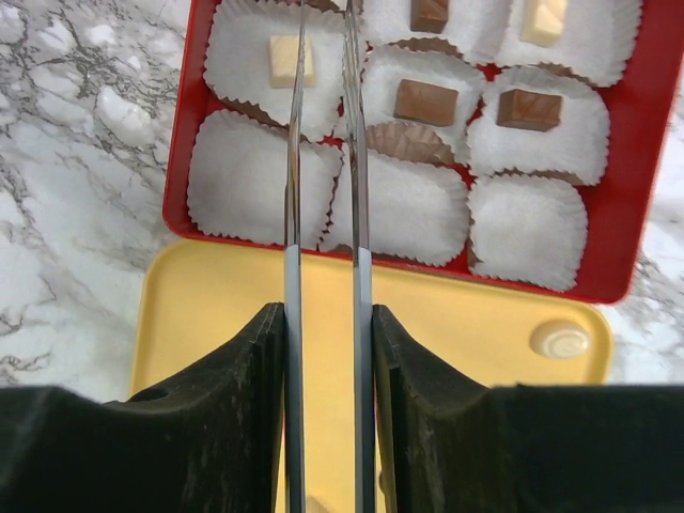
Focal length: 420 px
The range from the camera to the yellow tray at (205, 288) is 0.260 m.
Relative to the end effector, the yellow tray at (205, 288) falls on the left.
